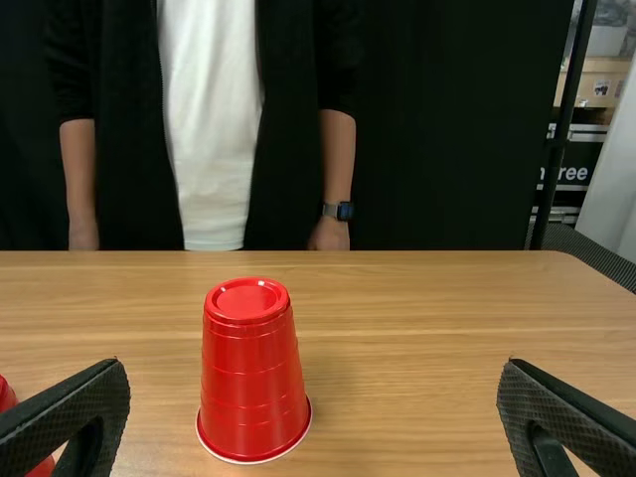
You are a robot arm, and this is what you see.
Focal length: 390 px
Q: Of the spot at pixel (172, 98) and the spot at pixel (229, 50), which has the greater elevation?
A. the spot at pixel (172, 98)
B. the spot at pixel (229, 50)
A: B
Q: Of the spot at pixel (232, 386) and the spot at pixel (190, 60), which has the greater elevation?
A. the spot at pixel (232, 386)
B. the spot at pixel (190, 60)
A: B
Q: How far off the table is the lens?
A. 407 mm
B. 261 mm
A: B
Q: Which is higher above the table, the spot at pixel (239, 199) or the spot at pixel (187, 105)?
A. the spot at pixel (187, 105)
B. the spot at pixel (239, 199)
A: A
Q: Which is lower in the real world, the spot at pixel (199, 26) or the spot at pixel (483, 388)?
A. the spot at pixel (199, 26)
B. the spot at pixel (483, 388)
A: B
